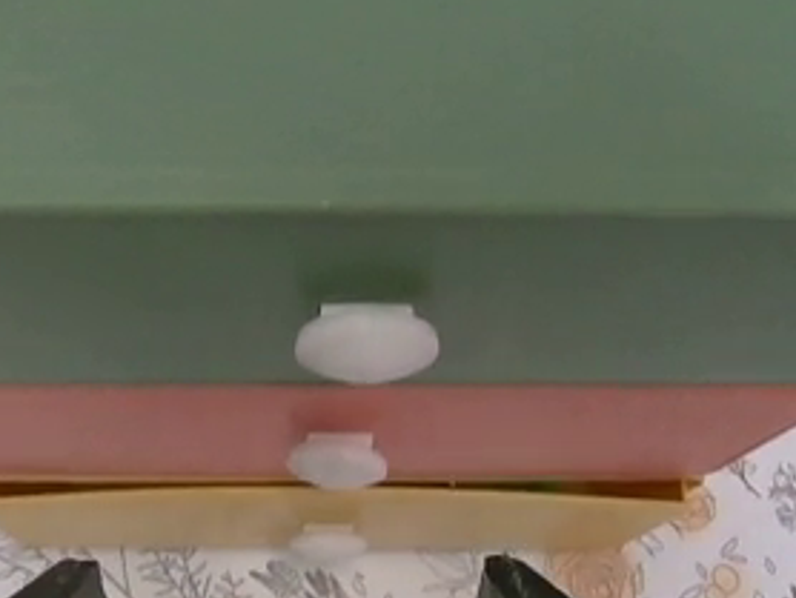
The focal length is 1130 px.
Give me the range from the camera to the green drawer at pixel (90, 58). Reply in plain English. Around 14.4 cm.
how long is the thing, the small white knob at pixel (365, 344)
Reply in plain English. I make the small white knob at pixel (365, 344) about 2.1 cm.
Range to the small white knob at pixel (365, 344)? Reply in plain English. I'd estimate 16.4 cm.
